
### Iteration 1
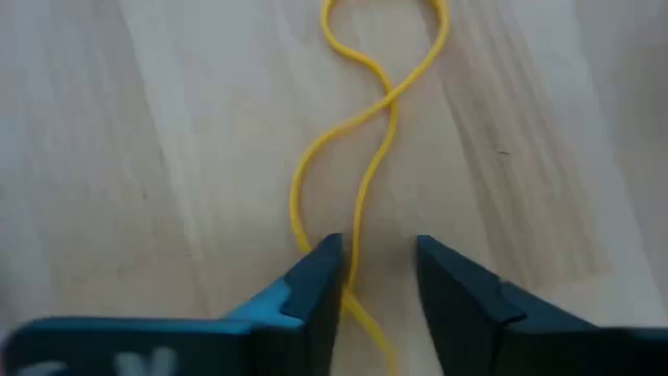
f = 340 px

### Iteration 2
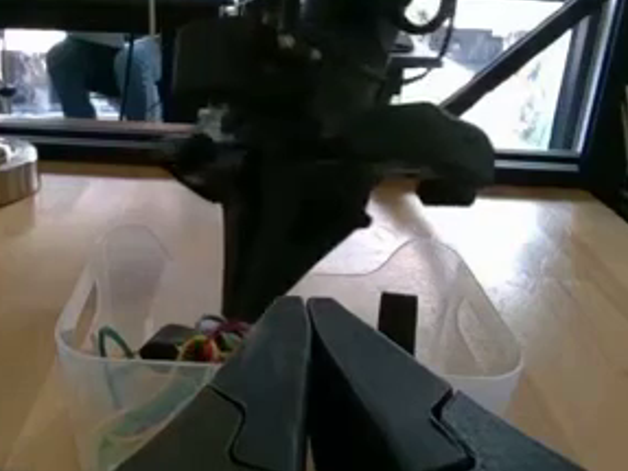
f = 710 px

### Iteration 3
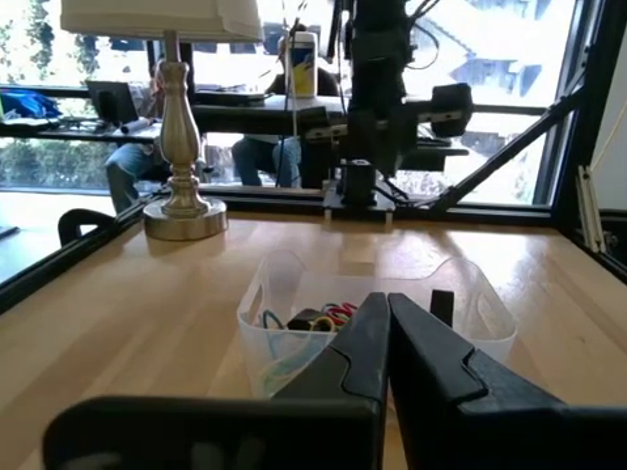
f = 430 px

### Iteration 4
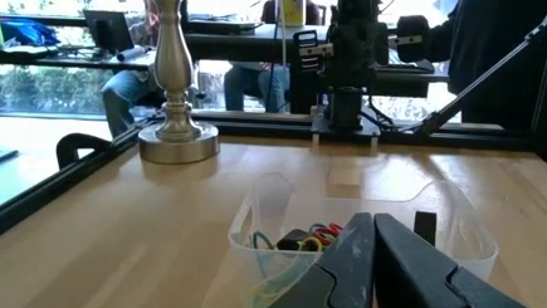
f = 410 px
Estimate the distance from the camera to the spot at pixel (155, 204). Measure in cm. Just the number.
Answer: 51.6
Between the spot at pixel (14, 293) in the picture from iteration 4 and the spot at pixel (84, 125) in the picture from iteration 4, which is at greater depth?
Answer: spot at pixel (84, 125) in the picture from iteration 4
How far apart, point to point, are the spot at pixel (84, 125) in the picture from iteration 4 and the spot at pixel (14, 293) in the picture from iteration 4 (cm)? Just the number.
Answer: 304.7
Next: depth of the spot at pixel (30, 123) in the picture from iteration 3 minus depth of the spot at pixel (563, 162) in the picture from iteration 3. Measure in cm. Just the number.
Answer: 97.6
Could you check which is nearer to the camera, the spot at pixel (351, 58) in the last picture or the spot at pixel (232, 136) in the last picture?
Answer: spot at pixel (351, 58) in the last picture
